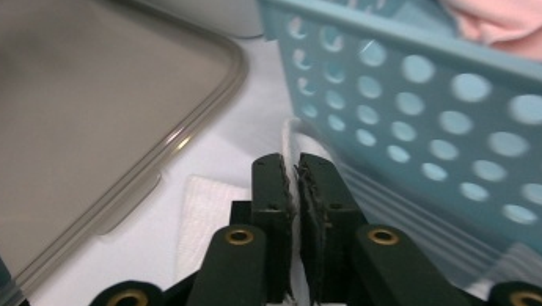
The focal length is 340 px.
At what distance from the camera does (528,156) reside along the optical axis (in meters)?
0.098

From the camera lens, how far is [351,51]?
113mm

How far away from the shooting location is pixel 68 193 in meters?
0.179

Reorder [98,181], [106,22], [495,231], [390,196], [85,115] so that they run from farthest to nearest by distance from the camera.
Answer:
[106,22], [85,115], [98,181], [390,196], [495,231]

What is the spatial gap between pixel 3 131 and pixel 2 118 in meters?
0.013

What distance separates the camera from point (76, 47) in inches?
10.28

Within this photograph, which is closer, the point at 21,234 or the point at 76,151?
the point at 21,234

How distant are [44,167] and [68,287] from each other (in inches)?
3.13

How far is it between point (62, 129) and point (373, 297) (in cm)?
21.6

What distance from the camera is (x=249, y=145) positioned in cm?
18.3

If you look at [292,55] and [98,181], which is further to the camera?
[98,181]

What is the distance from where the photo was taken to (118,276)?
0.150 meters

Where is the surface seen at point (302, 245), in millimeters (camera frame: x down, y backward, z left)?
(24, -89, -8)

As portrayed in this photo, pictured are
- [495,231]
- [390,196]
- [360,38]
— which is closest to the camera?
[360,38]

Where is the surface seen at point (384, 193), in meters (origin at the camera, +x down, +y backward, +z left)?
(0.018, -0.155, -0.051)

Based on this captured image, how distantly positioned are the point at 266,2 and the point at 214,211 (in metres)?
0.087

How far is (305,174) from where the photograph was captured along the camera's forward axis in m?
0.096

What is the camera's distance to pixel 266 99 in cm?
20.0

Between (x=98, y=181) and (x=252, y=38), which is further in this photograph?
(x=252, y=38)

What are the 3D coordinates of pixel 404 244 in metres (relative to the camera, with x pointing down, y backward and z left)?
(0.018, -0.068, -0.027)

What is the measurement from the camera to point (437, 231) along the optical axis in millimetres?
141

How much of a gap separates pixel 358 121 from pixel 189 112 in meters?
0.104
